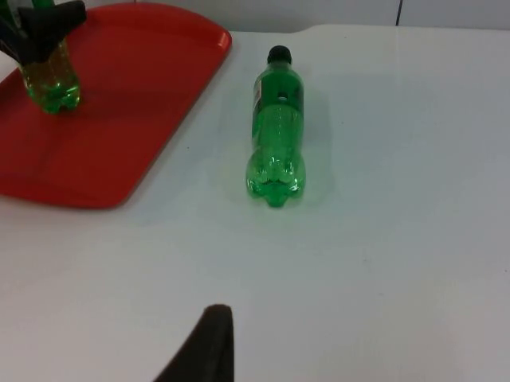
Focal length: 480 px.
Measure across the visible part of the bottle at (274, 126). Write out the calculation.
True size ≈ 5.7 cm
Endpoints: (252, 126), (302, 126)
Apparent size = 302 - 252 = 50 px
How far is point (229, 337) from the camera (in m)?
0.10
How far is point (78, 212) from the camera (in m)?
0.52
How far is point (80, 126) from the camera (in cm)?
60.2
